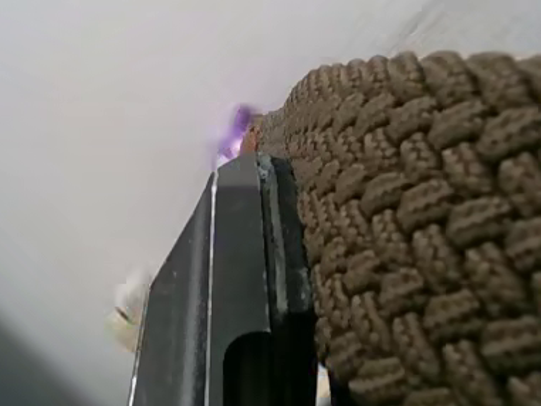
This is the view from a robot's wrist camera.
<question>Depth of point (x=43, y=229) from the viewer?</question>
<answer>Approximately 34.7 inches</answer>
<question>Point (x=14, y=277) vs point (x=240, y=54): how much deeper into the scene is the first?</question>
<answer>Approximately 11.1 inches</answer>
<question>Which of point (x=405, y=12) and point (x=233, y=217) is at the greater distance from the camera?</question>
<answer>Point (x=405, y=12)</answer>
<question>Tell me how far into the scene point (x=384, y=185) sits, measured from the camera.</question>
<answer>Approximately 2.4 inches</answer>
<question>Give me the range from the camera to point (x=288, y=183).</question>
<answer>Approximately 2.9 inches</answer>
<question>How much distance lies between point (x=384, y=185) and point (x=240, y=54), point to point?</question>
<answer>Approximately 25.3 inches</answer>
